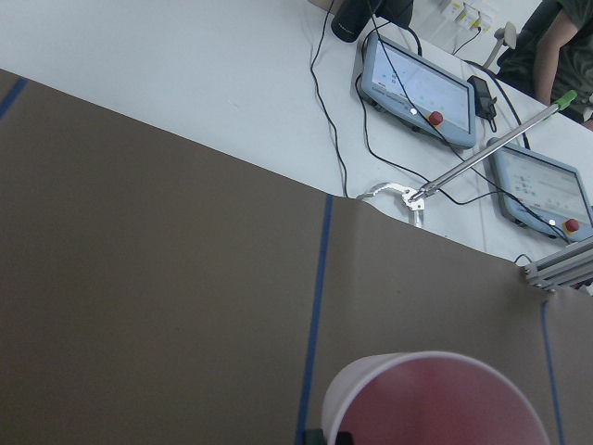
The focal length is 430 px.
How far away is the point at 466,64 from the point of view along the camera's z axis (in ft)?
3.81

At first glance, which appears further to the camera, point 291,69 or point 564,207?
point 564,207

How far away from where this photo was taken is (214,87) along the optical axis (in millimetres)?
748

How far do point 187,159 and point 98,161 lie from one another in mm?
101

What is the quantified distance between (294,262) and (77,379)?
25.9cm

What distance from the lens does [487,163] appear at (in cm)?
99.1

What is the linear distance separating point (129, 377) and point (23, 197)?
0.682 ft

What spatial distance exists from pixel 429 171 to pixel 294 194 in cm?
42.7

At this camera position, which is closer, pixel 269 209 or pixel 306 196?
pixel 269 209

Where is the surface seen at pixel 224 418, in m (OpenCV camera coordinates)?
(-0.070, 0.187, 0.415)

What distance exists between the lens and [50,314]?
392mm

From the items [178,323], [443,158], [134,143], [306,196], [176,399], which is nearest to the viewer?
[176,399]

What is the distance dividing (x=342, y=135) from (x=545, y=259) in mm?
408

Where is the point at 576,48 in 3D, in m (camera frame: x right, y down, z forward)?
(1.069, -0.674, 1.635)

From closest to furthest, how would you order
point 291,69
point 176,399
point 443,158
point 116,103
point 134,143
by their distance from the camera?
point 176,399 < point 134,143 < point 116,103 < point 291,69 < point 443,158

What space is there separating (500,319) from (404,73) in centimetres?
59.0

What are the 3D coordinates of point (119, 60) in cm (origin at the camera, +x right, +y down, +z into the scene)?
(-28.4, -26.2, 68.7)

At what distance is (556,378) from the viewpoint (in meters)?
0.64

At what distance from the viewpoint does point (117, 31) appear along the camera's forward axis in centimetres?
71.3

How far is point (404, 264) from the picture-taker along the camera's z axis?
23.83 inches

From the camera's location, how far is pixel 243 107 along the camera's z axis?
2.478 feet

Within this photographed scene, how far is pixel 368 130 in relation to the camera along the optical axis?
87.3 cm

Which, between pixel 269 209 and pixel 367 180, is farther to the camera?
pixel 367 180
